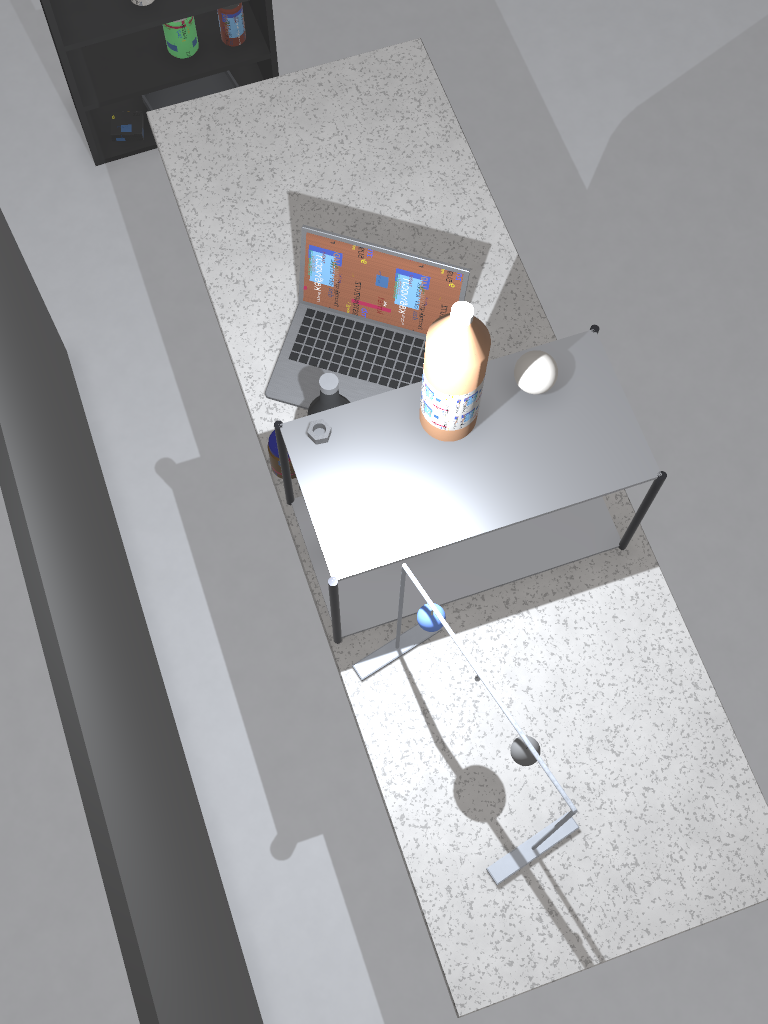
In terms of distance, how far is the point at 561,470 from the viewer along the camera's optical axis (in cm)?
187.3

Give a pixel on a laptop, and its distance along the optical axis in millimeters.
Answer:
[360, 317], 2304 millimeters

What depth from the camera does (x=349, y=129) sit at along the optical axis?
8.128ft

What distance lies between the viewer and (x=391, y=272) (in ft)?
7.195

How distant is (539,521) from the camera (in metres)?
2.172

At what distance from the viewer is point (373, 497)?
1.854 m

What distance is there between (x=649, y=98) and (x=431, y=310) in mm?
1637

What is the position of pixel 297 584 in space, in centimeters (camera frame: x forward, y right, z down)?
(297.5, -20.6, 17.3)

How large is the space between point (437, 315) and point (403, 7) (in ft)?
5.774

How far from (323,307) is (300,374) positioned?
5.59 inches

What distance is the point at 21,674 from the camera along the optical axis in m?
2.888

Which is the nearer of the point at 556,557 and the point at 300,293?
the point at 556,557

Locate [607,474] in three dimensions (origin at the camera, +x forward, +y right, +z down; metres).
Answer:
(1.872, 0.335, -0.056)

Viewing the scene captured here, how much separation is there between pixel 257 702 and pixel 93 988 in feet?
2.278

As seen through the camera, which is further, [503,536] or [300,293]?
[300,293]

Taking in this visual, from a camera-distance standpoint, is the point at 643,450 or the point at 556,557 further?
the point at 556,557

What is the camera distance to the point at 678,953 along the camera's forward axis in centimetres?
268.5

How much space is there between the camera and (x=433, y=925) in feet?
6.352
